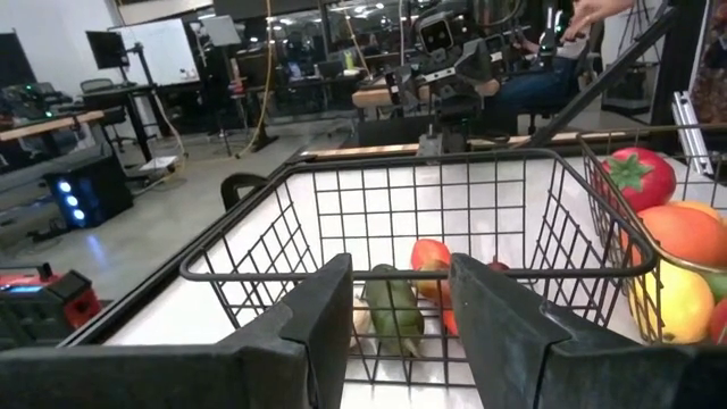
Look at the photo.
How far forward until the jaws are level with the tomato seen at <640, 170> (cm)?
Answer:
about 25.5 cm
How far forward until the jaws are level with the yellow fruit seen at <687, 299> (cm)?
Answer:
about 13.8 cm
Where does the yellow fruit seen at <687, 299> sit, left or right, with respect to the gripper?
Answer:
right
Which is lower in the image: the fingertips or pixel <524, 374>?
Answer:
pixel <524, 374>
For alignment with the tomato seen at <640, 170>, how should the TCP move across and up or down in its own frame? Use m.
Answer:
0.258 m right, then 0.033 m down
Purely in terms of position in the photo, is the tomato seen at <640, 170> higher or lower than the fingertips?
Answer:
higher
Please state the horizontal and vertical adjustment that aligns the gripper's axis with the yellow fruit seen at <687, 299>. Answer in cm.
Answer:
23.0 cm right, then 10.2 cm down
